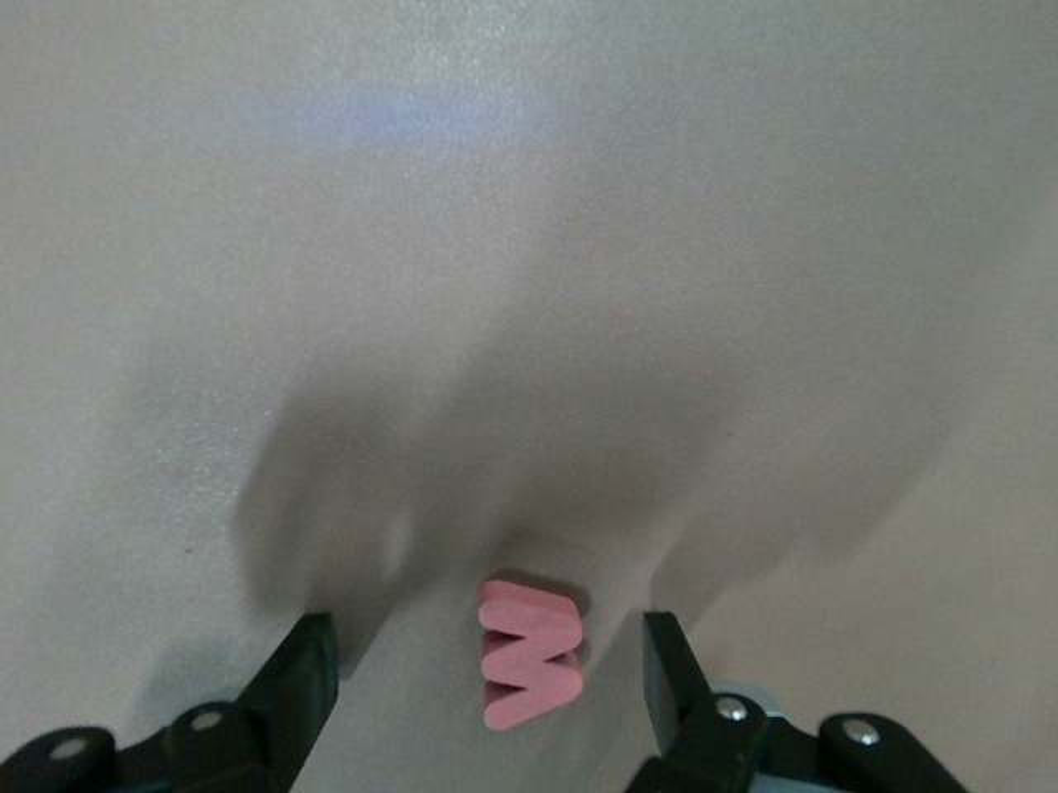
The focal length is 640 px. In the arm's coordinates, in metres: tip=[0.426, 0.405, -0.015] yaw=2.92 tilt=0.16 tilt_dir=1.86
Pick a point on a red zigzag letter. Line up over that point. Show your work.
Red zigzag letter: pixel (531, 655)
Where the gripper would land: (490, 631)
Error right in the picture ≈ 0.009 m
Error up in the picture ≈ 0.004 m
Picture right, in the arm's axes = (cos(yaw), sin(yaw)) = (cos(2.92), sin(2.92)) = (-0.976, 0.220)
Picture up, in the arm's axes = (-sin(yaw), cos(yaw)) = (-0.220, -0.976)
Move = error right × picture right + error up × picture up = 0.009 × (-0.976, 0.220) + 0.004 × (-0.220, -0.976) = (-0.010, -0.002) m
New position = tip + move = (0.426, 0.405) + (-0.010, -0.002) = (0.416, 0.403) m
Length of the move = √((-0.010)² + (-0.002)²) = 0.010 m
Lined up already (within 0.02 m)? 0.010 < 0.02, so yes
